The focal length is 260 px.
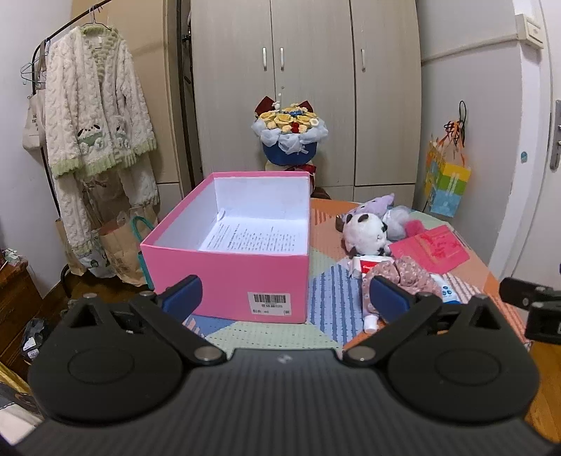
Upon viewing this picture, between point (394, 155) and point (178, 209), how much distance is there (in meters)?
1.10

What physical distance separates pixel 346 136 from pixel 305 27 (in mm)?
537

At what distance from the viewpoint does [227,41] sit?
931 mm

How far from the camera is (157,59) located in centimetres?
102.4

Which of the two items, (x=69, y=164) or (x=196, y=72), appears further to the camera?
(x=196, y=72)

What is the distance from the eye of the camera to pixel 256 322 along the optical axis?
32.5 cm

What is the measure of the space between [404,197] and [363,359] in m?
1.38

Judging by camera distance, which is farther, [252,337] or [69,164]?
[69,164]

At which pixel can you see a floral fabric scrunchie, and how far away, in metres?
[403,274], 0.314 metres

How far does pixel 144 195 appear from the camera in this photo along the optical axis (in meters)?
1.23

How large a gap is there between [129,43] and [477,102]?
5.230 feet

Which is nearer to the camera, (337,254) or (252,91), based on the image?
(337,254)

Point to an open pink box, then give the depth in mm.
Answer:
[228,277], 290 mm

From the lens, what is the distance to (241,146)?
3.732ft

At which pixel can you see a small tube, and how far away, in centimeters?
(370, 321), 29.9 centimeters

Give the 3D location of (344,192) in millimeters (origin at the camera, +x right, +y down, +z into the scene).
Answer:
(299, -116, 1256)

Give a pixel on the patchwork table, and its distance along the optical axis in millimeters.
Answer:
(326, 302), 355 millimeters

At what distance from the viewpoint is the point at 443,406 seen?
3.6 centimetres

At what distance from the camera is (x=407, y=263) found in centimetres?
32.2

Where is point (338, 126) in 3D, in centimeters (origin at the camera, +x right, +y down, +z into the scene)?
(24.7, -40.4, 111.5)

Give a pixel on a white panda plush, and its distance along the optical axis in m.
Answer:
(365,235), 0.412 m

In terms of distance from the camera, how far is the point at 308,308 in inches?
13.61

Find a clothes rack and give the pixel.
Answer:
(73, 21)
